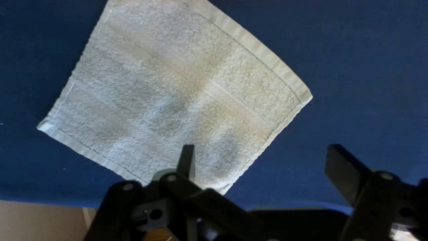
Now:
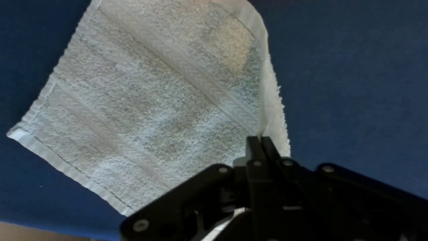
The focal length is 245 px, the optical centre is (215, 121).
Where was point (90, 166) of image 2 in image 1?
[106, 148]
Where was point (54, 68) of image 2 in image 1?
[72, 71]
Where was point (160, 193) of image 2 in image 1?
[163, 164]
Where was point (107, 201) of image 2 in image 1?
[120, 175]
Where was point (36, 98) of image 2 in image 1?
[59, 96]
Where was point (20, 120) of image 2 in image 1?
[47, 115]
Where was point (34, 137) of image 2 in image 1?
[58, 128]
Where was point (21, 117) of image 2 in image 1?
[47, 113]
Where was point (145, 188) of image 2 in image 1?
[151, 161]
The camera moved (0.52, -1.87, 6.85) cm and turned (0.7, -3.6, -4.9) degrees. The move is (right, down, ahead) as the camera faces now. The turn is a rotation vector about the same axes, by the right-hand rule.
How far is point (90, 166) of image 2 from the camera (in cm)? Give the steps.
Same point in image 1: (106, 148)
Lens distortion: small
Corrected for the turn = (106, 148) rotated by (-0.7, 3.6, 4.9) degrees = (122, 142)
Disparity in x = 122 - 90 = 32 px
Pixels from centre = 122 - 215 = -93 px
Depth = (focal length · move right - pixels from centre · move ahead) / disparity = (245 · 0.52 - (-93) · 6.85) / 32 = (127.4 - (-637.05)) / 32 = 764.45 / 32 = 23.9 cm
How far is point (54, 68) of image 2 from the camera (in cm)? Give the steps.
Same point in image 1: (72, 71)
Lens distortion: small
Corrected for the turn = (72, 71) rotated by (-0.7, 3.6, 4.9) degrees = (97, 65)
Disparity in x = 97 - 54 = 43 px
Pixels from centre = 97 - 215 = -118 px
Depth = (focal length · move right - pixels from centre · move ahead) / disparity = (245 · 0.52 - (-118) · 6.85) / 43 = (127.4 - (-808.3)) / 43 = 935.7 / 43 = 21.8 cm
